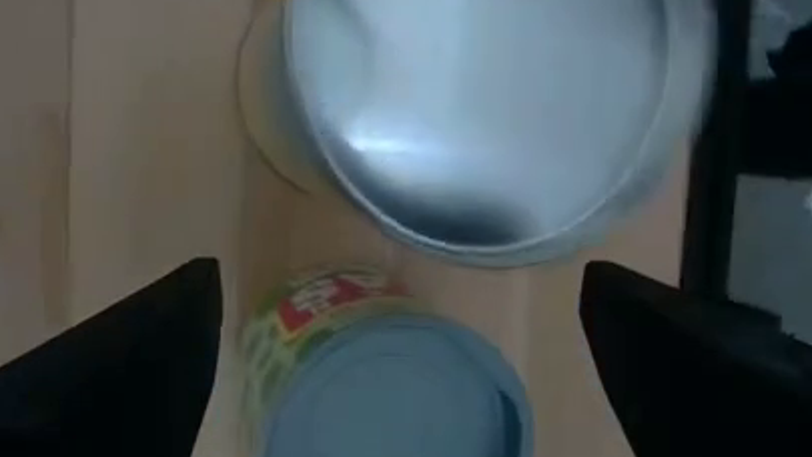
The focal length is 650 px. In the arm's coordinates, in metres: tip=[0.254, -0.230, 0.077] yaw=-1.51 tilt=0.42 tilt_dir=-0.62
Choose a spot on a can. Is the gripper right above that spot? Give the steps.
Can: at (385, 405)
Where the gripper would land: (313, 241)
Gap right in the picture ≈ 0.003 m
Gap up in the picture ≈ -0.028 m
Picture right, in the arm's axes = (cos(yaw), sin(yaw)) = (cos(-1.51), sin(-1.51)) = (0.061, -0.998)
Picture up, in the arm's axes = (-sin(yaw), cos(yaw)) = (0.998, 0.061)
Move = gap right * picture right + gap up * picture up = 0.003 * (0.061, -0.998) + (-0.028) * (0.998, 0.061) = (-0.028, -0.005) m
Target = tip + move = (0.254, -0.230) + (-0.028, -0.005) = (0.226, -0.235) m
Distance to move = sqrt((-0.028)^2 + (-0.005)^2) = 0.028 m
Lined up (within 0.02 m)? 0.028 >= 0.02, so no
